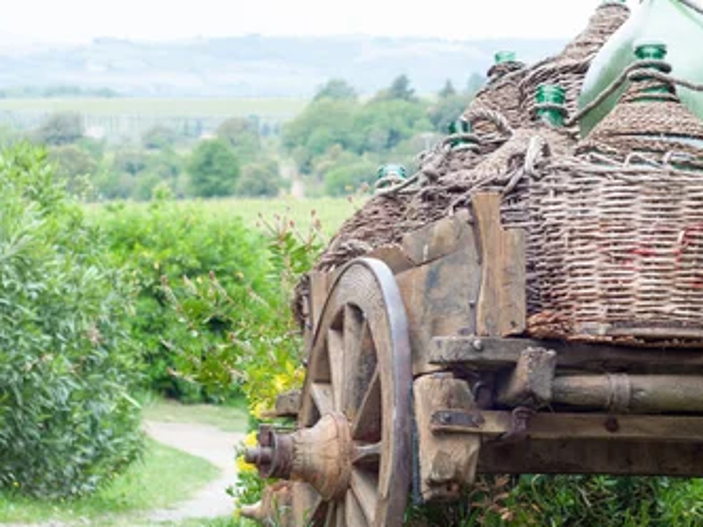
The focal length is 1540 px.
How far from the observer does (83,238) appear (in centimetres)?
1468

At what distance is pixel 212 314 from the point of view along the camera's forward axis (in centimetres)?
880

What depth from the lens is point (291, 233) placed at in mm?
8279

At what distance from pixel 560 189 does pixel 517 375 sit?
49 cm

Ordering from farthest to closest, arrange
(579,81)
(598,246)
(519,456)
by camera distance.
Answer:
(579,81)
(519,456)
(598,246)

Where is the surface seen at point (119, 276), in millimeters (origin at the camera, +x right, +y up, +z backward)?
(-2065, -115, -13897)

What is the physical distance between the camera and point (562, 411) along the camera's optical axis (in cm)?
421

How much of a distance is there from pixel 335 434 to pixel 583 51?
6.22 ft

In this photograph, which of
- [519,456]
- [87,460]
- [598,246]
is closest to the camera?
[598,246]

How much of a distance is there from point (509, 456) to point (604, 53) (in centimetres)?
140

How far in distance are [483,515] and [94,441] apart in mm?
7334

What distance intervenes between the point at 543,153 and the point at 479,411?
712 millimetres

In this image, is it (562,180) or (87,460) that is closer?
(562,180)

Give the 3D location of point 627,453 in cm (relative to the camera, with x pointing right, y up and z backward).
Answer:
(85, -58, -467)

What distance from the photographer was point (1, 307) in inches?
452

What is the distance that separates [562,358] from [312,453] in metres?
1.17

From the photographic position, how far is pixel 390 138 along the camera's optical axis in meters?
61.8

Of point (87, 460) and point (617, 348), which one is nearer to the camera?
point (617, 348)

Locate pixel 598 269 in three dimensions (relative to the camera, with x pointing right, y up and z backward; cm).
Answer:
(62, -2, -383)

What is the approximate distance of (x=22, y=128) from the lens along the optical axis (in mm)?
79750

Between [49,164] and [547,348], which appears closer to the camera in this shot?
[547,348]

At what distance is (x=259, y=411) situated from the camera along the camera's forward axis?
717 cm

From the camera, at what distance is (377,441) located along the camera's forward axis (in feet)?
16.2
